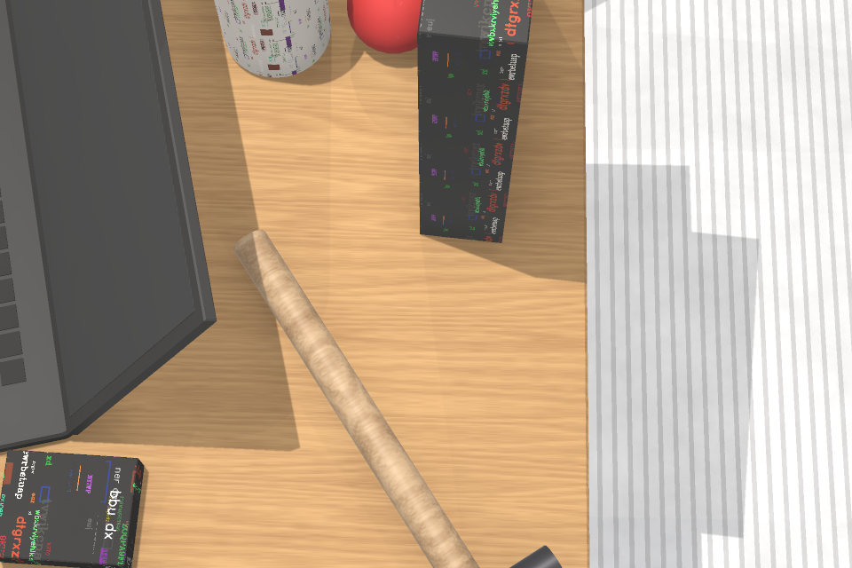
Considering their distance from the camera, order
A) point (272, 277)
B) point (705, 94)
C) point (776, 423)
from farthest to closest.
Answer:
point (705, 94)
point (776, 423)
point (272, 277)

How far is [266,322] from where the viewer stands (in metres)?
1.066

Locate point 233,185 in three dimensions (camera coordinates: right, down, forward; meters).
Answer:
(-0.133, -0.068, 1.097)

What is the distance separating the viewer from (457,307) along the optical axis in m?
1.069

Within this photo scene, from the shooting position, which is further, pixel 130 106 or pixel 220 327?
pixel 220 327

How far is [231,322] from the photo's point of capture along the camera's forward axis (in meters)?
1.066

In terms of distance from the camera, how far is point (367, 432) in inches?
40.02

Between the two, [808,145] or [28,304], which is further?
[808,145]

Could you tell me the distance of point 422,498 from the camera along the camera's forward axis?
3.294ft

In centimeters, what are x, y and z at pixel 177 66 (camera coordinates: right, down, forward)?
(-17.7, -15.5, 112.6)

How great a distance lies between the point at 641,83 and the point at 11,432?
3.284 ft

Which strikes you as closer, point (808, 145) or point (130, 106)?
point (130, 106)

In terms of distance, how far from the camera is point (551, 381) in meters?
1.053

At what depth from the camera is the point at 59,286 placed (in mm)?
1041

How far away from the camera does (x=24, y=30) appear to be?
3.594 ft

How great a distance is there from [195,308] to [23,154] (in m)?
0.281

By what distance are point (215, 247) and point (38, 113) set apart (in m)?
0.150

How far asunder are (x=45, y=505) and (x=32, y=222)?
0.199 m

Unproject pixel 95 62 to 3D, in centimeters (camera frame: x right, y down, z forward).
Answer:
(-20.8, -13.9, 99.3)

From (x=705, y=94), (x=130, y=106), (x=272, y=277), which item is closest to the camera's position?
(x=130, y=106)

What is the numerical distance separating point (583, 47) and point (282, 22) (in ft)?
0.741

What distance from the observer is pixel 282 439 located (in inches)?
40.98

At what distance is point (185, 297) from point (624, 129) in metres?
1.003
